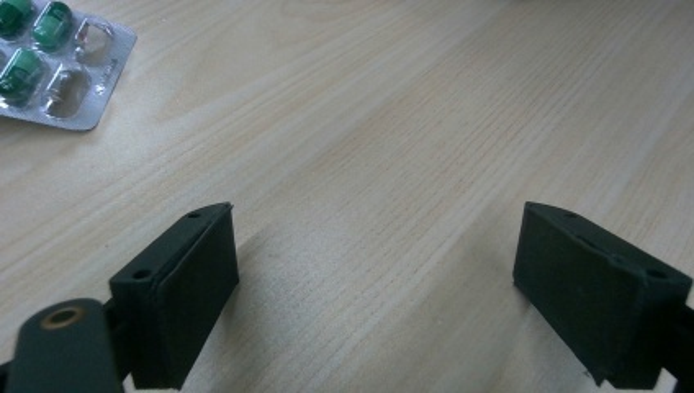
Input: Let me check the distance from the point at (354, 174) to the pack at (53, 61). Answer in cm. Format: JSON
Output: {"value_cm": 12.0}
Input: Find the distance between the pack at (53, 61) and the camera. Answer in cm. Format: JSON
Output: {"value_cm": 13.1}
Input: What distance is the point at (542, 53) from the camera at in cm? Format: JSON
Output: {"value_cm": 15.2}
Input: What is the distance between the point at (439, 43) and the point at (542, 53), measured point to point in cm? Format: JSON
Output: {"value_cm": 4.4}
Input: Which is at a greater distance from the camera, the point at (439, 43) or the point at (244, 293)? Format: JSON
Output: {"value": "point at (439, 43)"}
